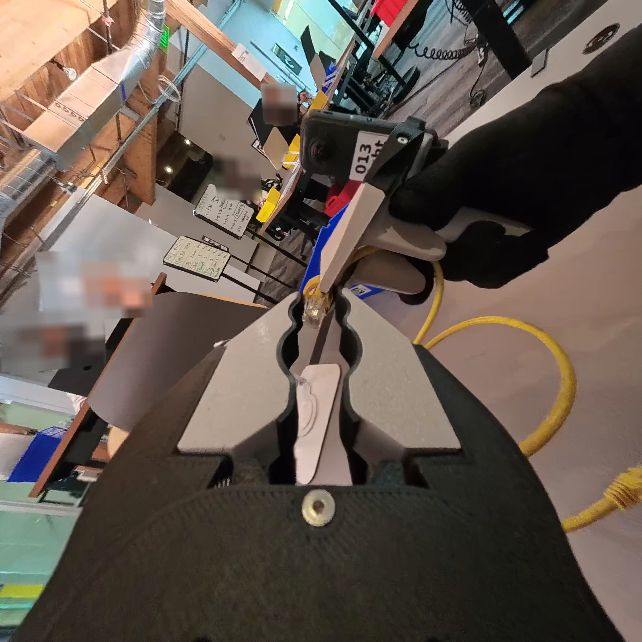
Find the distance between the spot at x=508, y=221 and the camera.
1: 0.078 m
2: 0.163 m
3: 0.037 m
2
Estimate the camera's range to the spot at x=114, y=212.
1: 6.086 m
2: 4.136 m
2
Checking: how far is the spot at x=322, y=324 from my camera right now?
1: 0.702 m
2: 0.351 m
1
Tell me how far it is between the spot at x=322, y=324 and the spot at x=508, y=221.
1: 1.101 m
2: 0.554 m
2
